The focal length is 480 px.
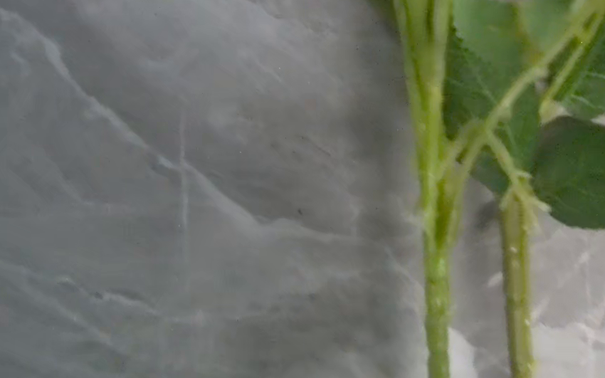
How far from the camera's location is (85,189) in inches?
5.49

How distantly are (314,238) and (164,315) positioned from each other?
0.043m

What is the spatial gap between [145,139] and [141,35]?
2.6cm

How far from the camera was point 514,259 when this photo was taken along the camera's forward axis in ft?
0.414

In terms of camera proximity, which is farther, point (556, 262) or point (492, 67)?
point (556, 262)

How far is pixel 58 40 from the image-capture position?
14.4 cm

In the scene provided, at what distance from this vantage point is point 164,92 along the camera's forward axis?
141mm

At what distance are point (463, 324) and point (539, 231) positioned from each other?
0.035m

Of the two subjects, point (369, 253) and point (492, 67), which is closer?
point (492, 67)

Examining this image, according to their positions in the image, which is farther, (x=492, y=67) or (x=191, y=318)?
(x=191, y=318)

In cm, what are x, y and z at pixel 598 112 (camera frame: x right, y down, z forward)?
(9.1, -2.3, 13.3)

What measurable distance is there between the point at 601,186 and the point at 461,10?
0.217 ft

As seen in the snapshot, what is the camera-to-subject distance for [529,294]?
128mm

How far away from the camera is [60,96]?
0.467 ft

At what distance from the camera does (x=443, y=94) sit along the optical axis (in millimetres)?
108

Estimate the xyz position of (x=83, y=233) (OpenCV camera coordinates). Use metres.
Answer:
(-0.053, 0.011, 0.138)

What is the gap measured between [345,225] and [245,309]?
3.4cm

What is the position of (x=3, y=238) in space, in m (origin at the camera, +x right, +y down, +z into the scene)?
(-0.071, 0.012, 0.139)

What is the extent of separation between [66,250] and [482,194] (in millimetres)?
111

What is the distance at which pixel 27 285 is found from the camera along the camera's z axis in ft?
0.450

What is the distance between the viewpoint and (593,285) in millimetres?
129
